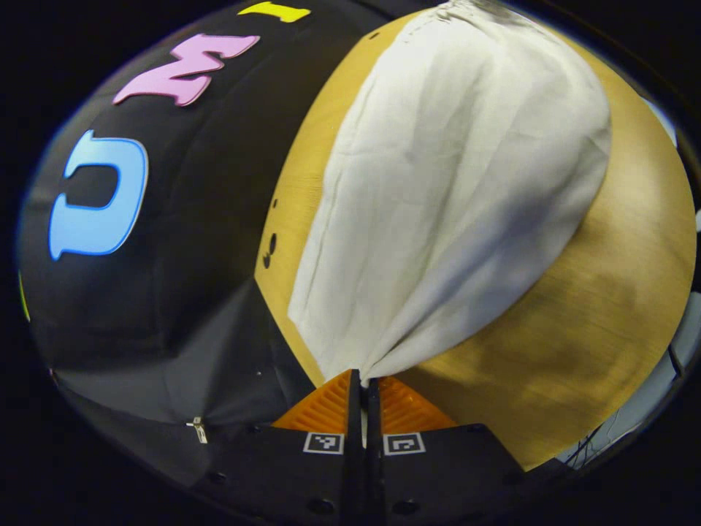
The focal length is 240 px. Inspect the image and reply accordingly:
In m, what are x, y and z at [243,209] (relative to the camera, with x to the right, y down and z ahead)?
(-0.297, -0.168, 0.584)

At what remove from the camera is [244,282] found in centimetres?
68.4

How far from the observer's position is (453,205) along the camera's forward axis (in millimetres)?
148

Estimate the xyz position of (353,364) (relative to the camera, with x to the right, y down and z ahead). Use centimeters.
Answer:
(0.1, 11.5, 21.4)

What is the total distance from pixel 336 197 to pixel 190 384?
0.64m

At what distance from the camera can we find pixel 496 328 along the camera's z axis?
0.11 m

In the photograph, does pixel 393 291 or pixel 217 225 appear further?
pixel 217 225

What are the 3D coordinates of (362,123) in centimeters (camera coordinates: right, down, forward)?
(1.3, -22.9, 28.3)

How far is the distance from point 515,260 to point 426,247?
7.1cm

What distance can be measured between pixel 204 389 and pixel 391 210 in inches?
26.21

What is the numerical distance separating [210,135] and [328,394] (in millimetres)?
608

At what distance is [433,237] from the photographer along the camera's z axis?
0.523 feet

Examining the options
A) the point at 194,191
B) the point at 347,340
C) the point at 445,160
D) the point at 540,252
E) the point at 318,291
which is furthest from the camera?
the point at 194,191

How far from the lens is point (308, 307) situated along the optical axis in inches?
12.84

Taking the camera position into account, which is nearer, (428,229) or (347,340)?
(428,229)

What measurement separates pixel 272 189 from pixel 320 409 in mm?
666

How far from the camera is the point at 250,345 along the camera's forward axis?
602 millimetres

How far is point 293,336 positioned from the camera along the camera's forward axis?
36.3cm

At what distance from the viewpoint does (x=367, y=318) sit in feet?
0.68

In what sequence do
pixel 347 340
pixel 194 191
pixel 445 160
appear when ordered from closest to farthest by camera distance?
pixel 445 160 → pixel 347 340 → pixel 194 191

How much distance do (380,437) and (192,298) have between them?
657 mm

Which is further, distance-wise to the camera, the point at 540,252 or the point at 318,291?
the point at 318,291

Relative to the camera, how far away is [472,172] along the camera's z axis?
0.14m
